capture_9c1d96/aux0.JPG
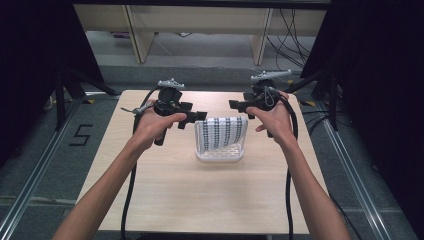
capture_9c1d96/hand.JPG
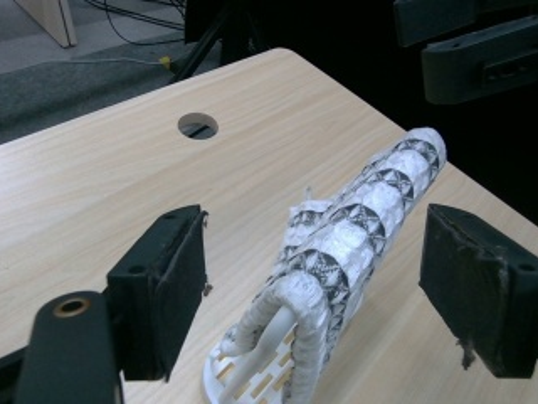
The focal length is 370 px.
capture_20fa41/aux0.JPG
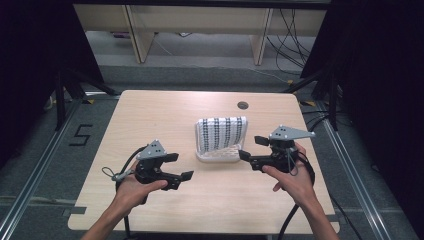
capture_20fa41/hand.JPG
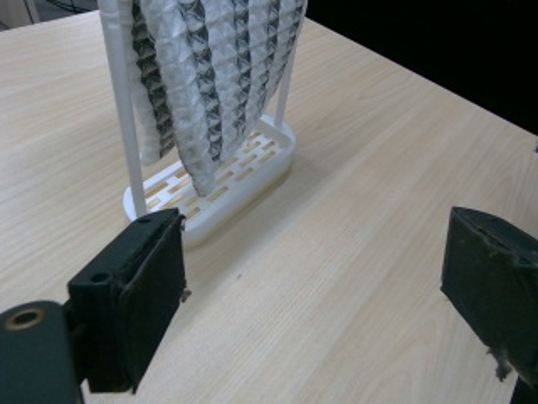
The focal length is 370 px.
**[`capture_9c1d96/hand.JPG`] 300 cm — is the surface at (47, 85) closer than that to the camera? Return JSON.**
{"answer": true}

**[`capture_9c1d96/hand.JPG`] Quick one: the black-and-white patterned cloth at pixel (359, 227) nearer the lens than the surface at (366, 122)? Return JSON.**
{"answer": true}

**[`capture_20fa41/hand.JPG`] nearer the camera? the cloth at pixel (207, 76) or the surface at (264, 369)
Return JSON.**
{"answer": "cloth at pixel (207, 76)"}

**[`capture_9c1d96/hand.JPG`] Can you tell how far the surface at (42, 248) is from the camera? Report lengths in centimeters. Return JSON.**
{"answer_cm": 32.3}

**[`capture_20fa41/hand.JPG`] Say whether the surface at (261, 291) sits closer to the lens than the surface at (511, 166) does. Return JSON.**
{"answer": true}

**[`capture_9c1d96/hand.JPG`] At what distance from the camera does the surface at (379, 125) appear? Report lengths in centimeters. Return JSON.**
{"answer_cm": 52.4}

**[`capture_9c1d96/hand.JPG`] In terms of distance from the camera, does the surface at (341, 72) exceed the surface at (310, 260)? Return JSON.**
{"answer": true}

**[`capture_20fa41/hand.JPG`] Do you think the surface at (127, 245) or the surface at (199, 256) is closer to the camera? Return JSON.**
{"answer": "surface at (127, 245)"}

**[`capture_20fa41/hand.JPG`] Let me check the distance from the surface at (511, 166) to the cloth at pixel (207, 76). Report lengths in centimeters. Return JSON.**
{"answer_cm": 37.0}

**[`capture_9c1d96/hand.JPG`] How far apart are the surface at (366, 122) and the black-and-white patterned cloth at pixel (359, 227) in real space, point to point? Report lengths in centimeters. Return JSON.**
{"answer_cm": 40.9}

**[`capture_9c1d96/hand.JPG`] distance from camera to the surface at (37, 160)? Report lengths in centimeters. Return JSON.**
{"answer_cm": 37.8}

